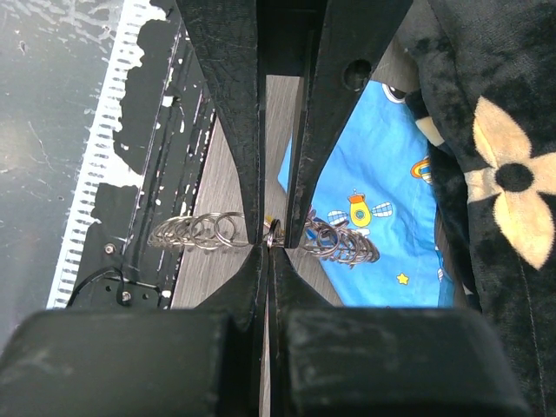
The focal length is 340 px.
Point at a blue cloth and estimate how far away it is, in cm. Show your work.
Location: (373, 186)
Opposite edges: (316, 211), (432, 190)
Span in the image = sqrt((432 - 316)^2 + (211 - 190)^2) = 118 px
Real span ≈ 14.1 cm
Distance from the camera = focal length * real span / span in the image = 340 * 14.1 / 118 = 40.6 cm
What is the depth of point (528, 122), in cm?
26.5
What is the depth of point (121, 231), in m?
0.38
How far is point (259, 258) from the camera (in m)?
0.12
